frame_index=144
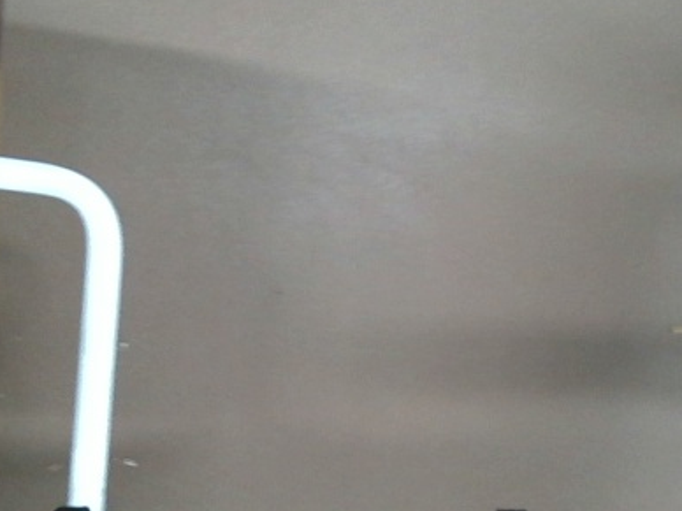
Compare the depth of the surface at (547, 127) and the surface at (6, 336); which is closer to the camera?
surface at (6, 336)
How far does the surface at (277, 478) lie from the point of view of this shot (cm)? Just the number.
33.2
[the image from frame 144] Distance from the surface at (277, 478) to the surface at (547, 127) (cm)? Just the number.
23.3
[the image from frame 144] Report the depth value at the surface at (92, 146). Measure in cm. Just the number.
30.4
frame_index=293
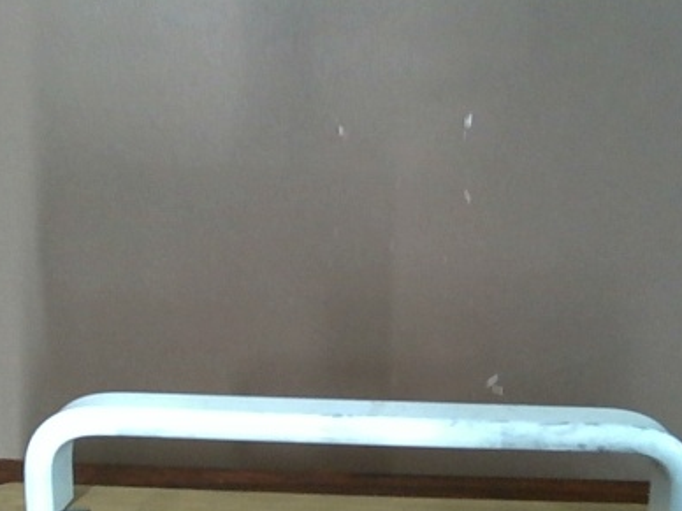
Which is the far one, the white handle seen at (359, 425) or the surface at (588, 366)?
surface at (588, 366)
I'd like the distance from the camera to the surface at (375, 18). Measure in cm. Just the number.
29.6
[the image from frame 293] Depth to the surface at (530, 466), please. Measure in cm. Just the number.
32.5
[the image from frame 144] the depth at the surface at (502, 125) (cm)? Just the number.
36.3
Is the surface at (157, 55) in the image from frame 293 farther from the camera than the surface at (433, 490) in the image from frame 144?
no
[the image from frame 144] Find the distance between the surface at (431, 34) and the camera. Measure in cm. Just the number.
35.0
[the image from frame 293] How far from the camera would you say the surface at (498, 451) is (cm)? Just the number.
32.4
